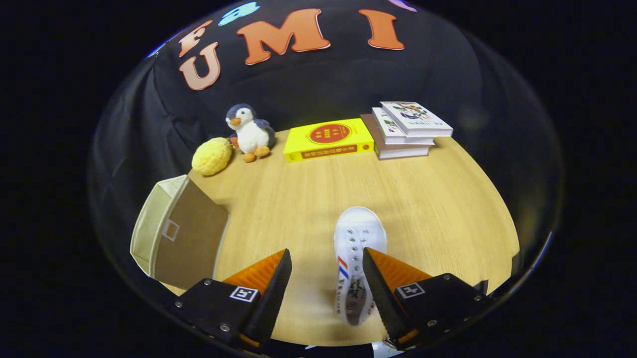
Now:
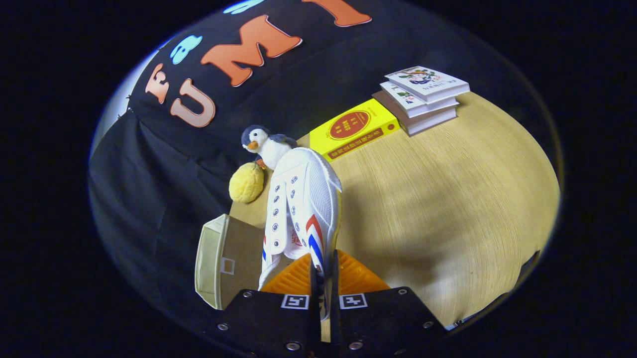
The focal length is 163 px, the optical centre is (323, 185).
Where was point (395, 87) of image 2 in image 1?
[384, 115]
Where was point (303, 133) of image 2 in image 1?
[284, 127]
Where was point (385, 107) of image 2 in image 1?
[367, 128]
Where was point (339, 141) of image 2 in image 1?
[315, 145]
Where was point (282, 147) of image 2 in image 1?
[260, 134]
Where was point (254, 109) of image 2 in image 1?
[249, 90]
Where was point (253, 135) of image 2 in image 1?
[240, 112]
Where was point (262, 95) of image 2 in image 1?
[265, 80]
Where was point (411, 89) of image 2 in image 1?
[398, 120]
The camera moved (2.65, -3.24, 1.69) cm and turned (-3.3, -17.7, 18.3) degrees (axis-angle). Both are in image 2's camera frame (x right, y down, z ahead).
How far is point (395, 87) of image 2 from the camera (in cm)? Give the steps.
Same point in image 1: (384, 115)
Lens distortion: too large to triangulate
Depth ~ 37.8 cm
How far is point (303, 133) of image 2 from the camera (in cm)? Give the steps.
Same point in image 1: (284, 127)
Lens distortion: too large to triangulate
Depth ~ 76.7 cm
